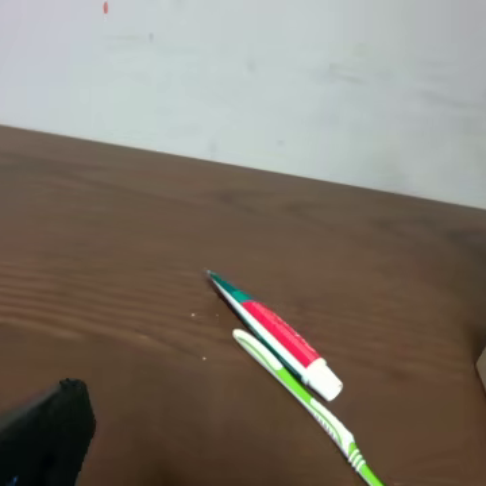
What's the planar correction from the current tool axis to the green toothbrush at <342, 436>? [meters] The alignment correction needed for the green toothbrush at <342, 436> in the end effector's frame is 0.033 m to the right and 0.156 m down.
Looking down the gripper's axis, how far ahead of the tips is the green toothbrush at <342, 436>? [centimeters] 12.2 cm ahead.
